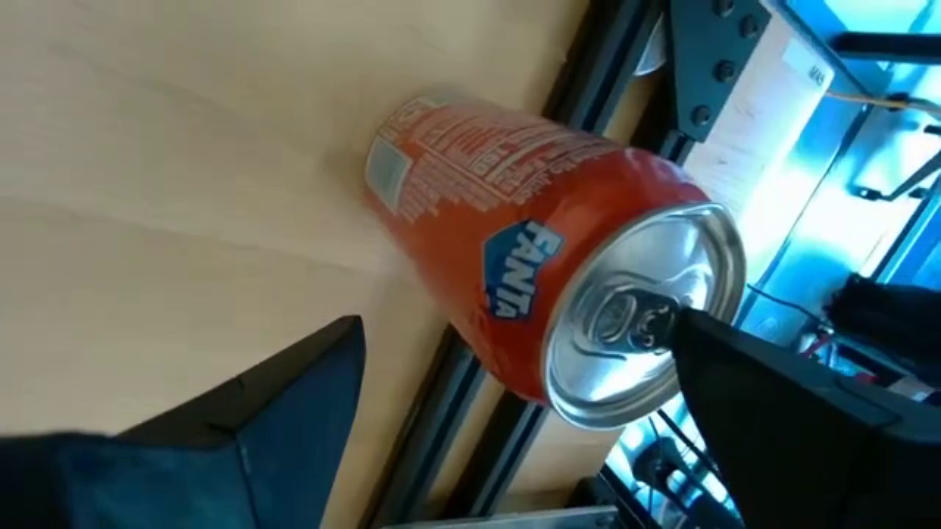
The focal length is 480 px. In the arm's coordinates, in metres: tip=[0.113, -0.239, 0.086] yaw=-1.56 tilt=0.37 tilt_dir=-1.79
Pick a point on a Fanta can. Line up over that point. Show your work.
Fanta can: at (544, 287)
Going straight down, the gripper lands at: (514, 345)
Error right in the image ~ 0.000 m
Error up in the image ~ 0.020 m
Image right, in the arm's axes = (cos(yaw), sin(yaw)) = (cos(-1.56), sin(-1.56)) = (0.011, -1.000)
Image up, in the arm's axes = (-sin(yaw), cos(yaw)) = (1.000, 0.011)
Move = error right * image right + error up * image up = 0.000 * (0.011, -1.000) + 0.020 * (1.000, 0.011) = (0.020, 0.000) m
Goal = tip + move = (0.113, -0.239) + (0.020, 0.000) = (0.133, -0.239) m
Distance to move = sqrt(0.020**2 + 0.000**2) = 0.02000 m
Lined up before the move (within 0.02 m)? 0.02000 >= 0.02, so no
